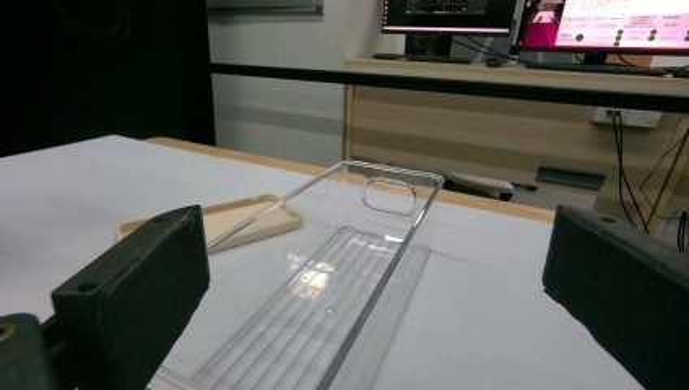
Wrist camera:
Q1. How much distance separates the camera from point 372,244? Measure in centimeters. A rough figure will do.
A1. 34 centimetres

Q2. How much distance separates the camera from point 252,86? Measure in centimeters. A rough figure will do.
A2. 173 centimetres

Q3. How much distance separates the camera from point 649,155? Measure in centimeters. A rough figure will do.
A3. 116 centimetres

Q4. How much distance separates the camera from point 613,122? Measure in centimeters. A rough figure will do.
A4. 115 centimetres

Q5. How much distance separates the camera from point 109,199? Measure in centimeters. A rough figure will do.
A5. 42 centimetres

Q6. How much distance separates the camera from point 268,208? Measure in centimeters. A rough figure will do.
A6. 25 centimetres

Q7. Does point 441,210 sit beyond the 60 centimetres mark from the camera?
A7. No

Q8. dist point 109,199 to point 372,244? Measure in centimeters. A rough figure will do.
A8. 32 centimetres

